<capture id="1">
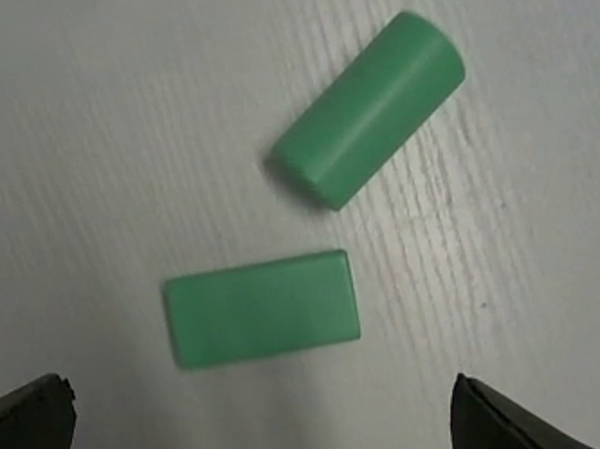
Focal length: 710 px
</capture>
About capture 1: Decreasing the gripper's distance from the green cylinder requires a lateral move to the right.
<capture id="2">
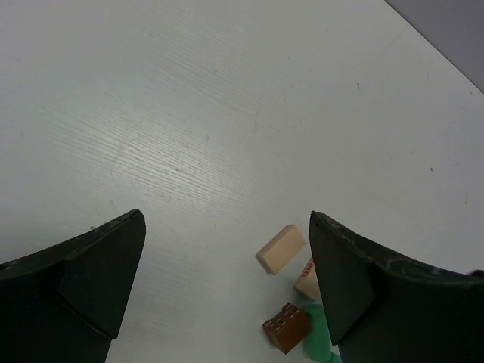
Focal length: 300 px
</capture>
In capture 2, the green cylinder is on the right.
